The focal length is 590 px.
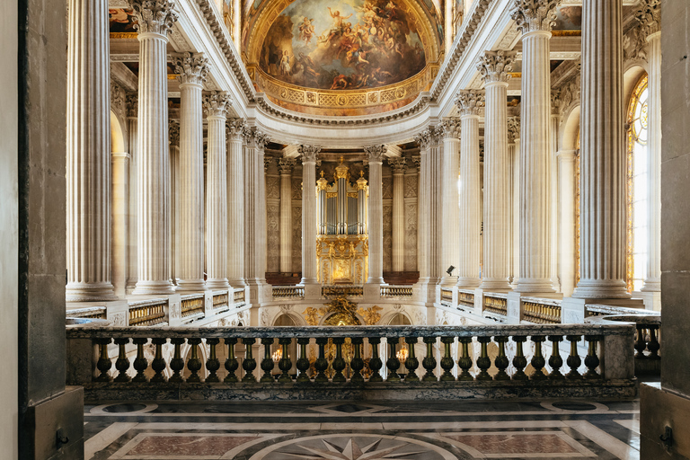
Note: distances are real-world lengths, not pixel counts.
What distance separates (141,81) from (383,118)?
1953 centimetres

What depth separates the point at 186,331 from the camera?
6.84 m

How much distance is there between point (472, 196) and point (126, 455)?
22.6 m

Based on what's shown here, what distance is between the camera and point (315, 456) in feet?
16.0

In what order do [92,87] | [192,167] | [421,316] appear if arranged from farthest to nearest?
[421,316] → [192,167] → [92,87]

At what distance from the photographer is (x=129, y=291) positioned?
25906 millimetres

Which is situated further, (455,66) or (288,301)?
(288,301)

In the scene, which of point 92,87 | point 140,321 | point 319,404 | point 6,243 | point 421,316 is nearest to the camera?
point 6,243

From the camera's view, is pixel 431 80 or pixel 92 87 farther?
pixel 431 80

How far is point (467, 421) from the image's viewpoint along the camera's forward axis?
5.93 meters

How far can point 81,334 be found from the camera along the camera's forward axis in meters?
6.86

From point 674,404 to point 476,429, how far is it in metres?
2.03

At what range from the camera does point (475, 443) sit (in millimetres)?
5234

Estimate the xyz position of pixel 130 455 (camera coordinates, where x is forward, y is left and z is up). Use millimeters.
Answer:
(4973, 1819, -1911)

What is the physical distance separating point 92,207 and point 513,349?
1182 centimetres

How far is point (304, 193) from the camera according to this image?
3466 cm

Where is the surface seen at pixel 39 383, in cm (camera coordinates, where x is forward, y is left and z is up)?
(394, 205, -103)

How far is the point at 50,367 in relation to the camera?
4.07 m

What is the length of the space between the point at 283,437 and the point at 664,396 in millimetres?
3174

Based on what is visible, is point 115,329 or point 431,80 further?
point 431,80

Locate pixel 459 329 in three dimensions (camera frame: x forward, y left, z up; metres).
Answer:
(6.96, -1.36, -1.18)

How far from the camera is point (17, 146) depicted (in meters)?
3.81

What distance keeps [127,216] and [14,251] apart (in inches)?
944
